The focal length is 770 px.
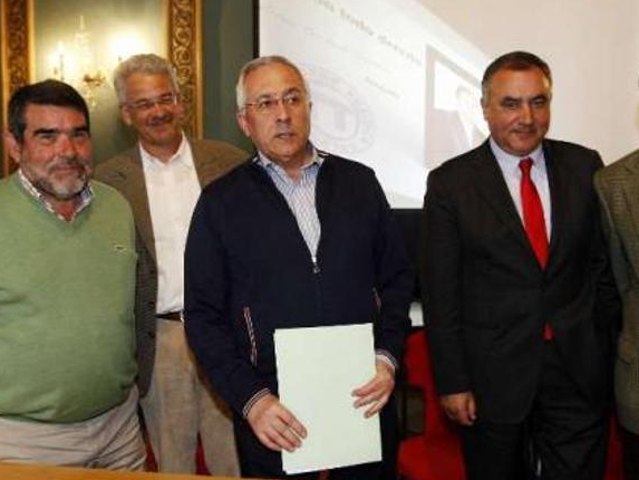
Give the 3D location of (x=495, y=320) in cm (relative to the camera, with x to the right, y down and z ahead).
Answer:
(50, 23, 212)

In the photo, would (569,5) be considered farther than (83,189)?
Yes

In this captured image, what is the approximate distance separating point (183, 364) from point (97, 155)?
2.38 meters

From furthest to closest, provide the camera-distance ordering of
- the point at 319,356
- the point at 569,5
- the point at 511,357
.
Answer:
the point at 569,5 > the point at 511,357 > the point at 319,356

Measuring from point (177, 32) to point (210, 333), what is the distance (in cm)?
286

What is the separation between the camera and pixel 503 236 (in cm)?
210

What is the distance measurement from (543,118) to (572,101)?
6.20 ft

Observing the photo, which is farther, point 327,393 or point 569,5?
point 569,5

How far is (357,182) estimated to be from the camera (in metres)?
1.96

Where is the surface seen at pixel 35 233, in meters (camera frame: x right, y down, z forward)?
(-0.68, -0.01, 1.89)

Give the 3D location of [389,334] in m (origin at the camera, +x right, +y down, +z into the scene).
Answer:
(0.18, 0.24, 1.90)

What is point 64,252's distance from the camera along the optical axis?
6.21 feet

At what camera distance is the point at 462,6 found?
398 centimetres

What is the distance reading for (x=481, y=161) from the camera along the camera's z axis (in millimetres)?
2192

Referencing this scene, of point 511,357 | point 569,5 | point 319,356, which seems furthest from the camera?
point 569,5

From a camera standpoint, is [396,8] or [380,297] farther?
[396,8]

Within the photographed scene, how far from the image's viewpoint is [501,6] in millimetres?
3932

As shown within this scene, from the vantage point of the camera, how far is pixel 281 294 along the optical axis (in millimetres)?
1816

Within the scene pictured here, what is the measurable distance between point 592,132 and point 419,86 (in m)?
0.92

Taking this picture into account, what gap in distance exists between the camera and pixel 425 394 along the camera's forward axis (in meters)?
2.97

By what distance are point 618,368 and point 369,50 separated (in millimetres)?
2509

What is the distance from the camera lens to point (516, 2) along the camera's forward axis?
3911mm

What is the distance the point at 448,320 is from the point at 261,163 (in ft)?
2.33
